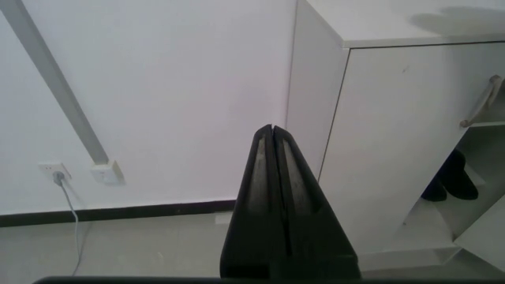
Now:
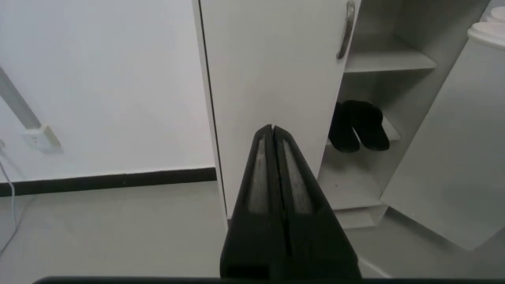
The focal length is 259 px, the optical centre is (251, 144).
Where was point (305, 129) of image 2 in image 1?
[407, 188]
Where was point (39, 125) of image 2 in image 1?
[107, 161]
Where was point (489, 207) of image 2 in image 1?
out of view
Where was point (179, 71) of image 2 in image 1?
[255, 111]
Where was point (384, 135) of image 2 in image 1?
[471, 183]
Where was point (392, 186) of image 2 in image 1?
[473, 233]
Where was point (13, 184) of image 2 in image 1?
[75, 212]
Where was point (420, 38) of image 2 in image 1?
out of view
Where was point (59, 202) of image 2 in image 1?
[117, 230]
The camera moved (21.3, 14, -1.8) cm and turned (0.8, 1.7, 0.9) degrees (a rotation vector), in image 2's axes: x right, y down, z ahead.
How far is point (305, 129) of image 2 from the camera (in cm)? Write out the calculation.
Match in image 1: (407, 188)
Lens distortion: small
Corrected for the turn = (407, 188) rotated by (-0.8, -1.7, -0.9) degrees = (398, 189)
Parallax in x = 398 - 305 = 93 px
Pixels from centre = 398 - 251 = 147 px
Depth = (focal length * move right - pixels from centre * move ahead) / parallax = (259 * 21.3 - 147 * (-1.8)) / 93 = (5516.7 - (-264.6)) / 93 = 5781.3 / 93 = 62.2 cm
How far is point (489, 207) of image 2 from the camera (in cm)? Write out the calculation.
Match in image 1: out of view, so can't triangulate
Depth: about 66.4 cm
